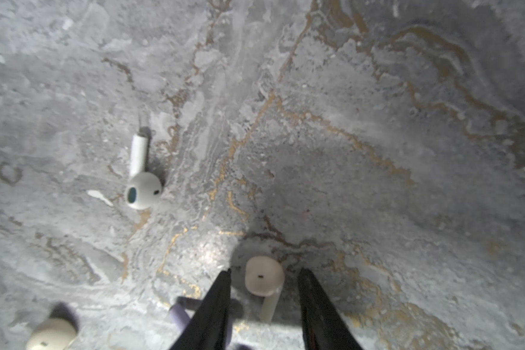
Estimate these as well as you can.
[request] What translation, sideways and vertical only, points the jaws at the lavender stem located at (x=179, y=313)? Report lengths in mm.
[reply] left by 42 / down by 19
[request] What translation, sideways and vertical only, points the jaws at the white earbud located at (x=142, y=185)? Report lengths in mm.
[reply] left by 52 / up by 42
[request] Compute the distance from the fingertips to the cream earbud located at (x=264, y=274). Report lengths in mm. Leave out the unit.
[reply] 3
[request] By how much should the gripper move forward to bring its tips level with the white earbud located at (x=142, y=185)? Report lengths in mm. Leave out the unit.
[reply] 13
